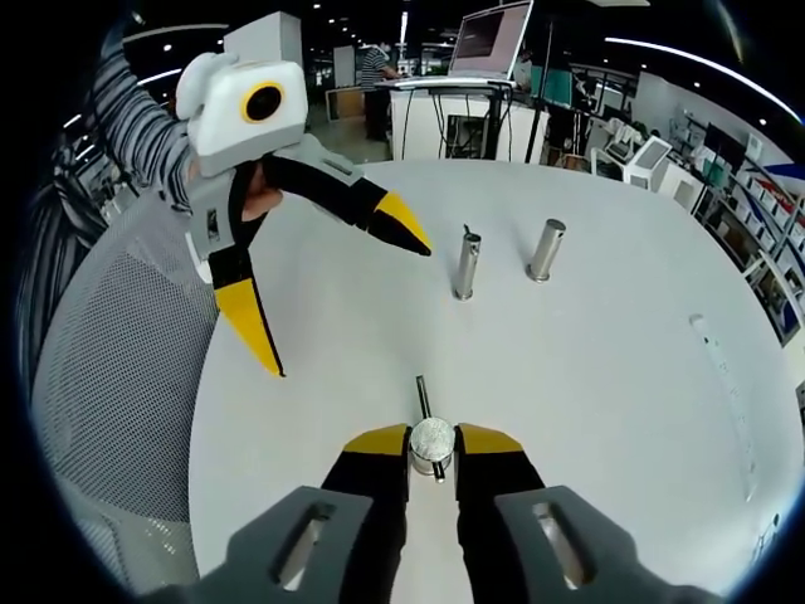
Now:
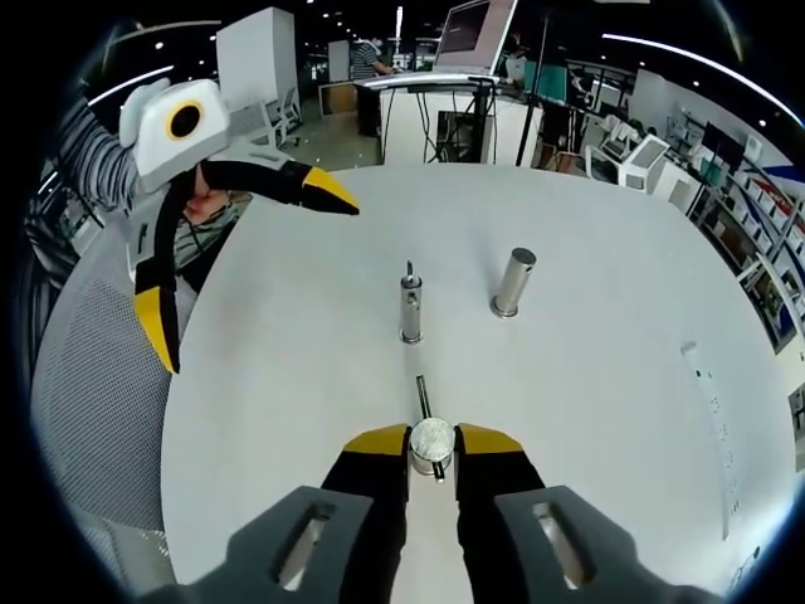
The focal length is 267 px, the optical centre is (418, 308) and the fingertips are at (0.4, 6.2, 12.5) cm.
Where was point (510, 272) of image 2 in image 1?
[544, 240]
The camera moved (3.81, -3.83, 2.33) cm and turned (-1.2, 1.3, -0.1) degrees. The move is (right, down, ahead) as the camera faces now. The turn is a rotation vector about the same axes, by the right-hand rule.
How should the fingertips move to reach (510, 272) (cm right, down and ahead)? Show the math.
In image 1: (544, 240)
Lens distortion: too large to triangulate
Depth ≈ 19.7 cm
Right of the camera ≈ 7.1 cm
Down from the camera ≈ -2.8 cm
Offset = (right, down, depth) − fingertips = (7.1, -2.8, 19.7) − (0.4, 6.2, 12.5) = (6.7, -9.0, 7.2) cm
Between the fingers? no
